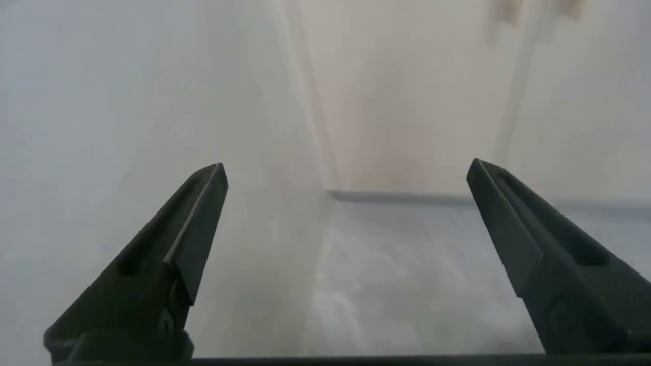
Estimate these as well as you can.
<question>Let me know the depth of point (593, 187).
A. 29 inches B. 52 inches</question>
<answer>A.</answer>
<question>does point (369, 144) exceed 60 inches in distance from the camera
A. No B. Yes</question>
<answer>A.</answer>
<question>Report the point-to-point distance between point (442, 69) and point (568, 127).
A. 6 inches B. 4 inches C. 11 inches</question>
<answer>C.</answer>
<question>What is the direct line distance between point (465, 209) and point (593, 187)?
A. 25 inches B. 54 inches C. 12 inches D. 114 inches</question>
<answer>C.</answer>
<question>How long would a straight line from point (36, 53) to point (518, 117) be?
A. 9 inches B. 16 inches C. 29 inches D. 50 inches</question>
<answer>C.</answer>
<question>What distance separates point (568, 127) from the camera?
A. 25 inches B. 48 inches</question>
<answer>A.</answer>
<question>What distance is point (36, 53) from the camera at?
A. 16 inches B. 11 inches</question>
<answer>B.</answer>
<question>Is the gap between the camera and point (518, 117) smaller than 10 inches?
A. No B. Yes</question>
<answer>A.</answer>
